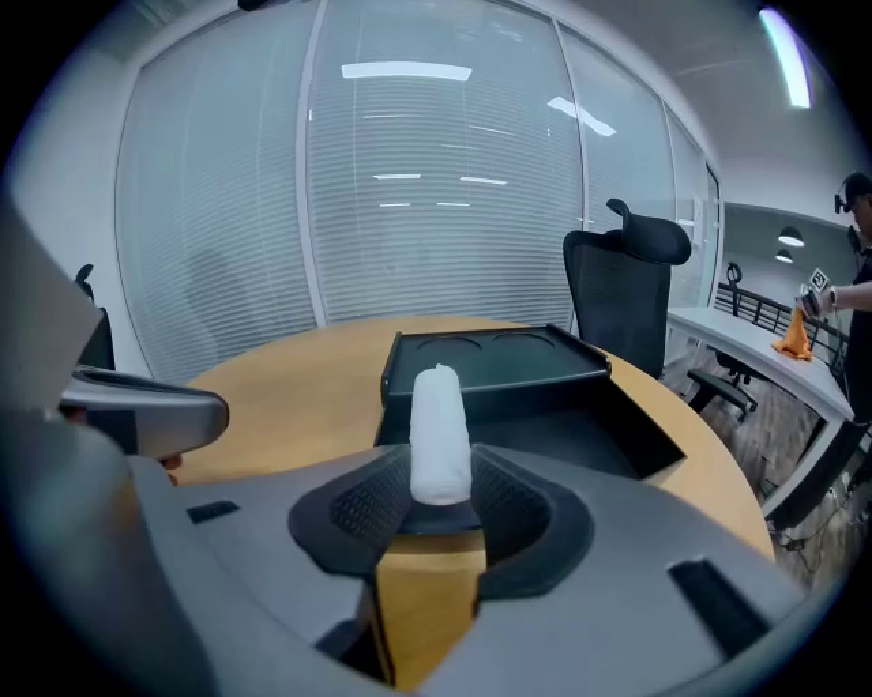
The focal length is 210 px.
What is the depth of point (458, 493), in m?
0.097
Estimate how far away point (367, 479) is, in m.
0.071
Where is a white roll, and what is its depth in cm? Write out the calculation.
Position in the image: (438, 434)
Edge pixels: (410, 434), (468, 434)
Apparent span = 468 - 410 = 58 px
Real span: about 3.3 cm
Distance = focal length * real span / apparent span = 210 * 3.3 / 58 = 11.9 cm
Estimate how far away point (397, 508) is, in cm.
9.2
